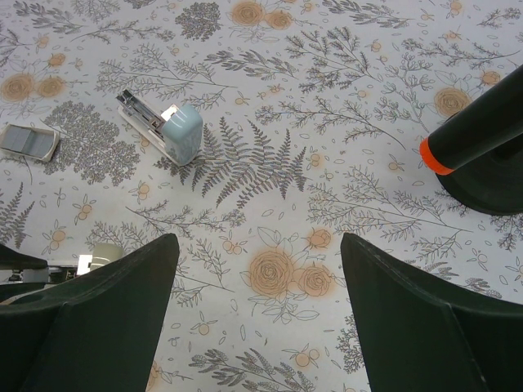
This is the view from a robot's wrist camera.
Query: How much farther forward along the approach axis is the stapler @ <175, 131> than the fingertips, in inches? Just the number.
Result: 3.8
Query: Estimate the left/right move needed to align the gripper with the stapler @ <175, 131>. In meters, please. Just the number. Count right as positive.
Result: -0.059
